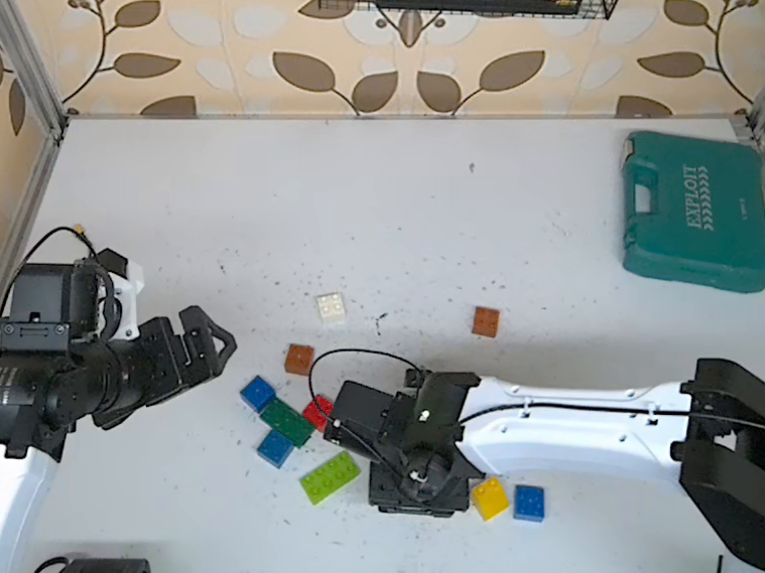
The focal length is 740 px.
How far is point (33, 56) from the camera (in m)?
1.16
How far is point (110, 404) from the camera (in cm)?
59.7
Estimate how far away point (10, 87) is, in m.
1.15
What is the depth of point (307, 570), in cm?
80.5
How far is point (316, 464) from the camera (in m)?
0.87
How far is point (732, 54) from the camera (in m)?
1.16
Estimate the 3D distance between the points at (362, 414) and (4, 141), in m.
0.78
